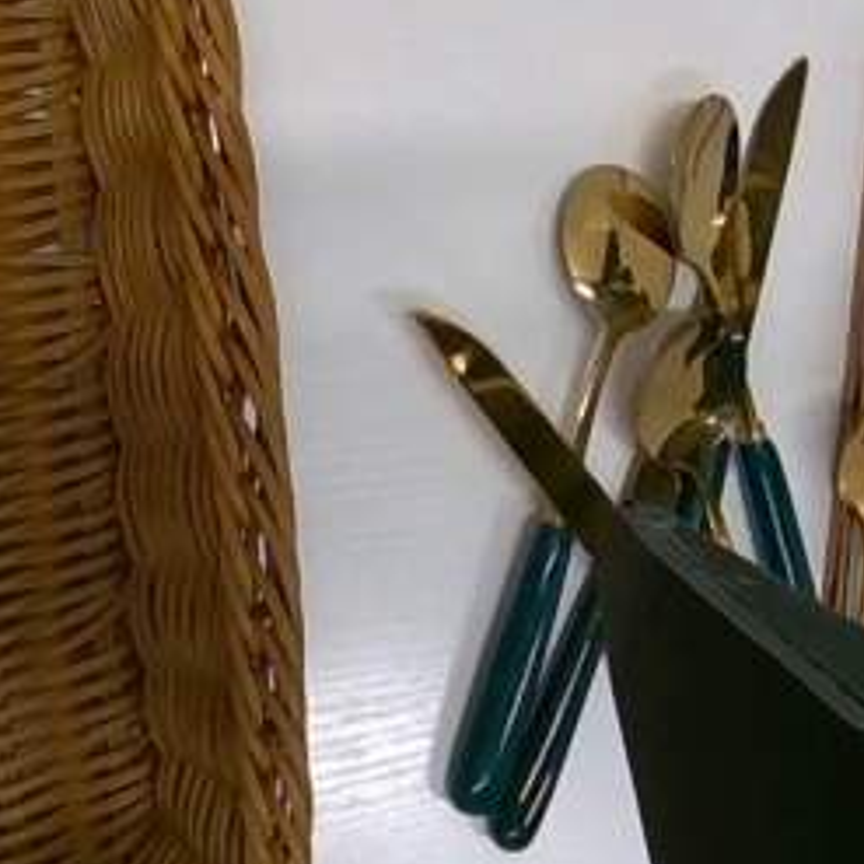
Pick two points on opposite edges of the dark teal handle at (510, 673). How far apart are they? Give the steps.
Real span ≈ 8.0 cm
Opposite edges: (465, 809), (560, 527)
Apparent span = sqrt((560 - 465)^2 + (809 - 527)^2) = 298 px
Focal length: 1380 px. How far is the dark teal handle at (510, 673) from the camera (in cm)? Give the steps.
Depth = focal length * real span / apparent span = 1380 * 8.0 / 298 = 37.0 cm
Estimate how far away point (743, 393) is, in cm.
39.9
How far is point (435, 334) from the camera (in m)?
0.36
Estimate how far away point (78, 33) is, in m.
0.31
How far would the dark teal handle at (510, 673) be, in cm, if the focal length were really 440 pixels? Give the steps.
Depth = focal length * real span / apparent span = 440 * 8.0 / 298 = 11.8 cm
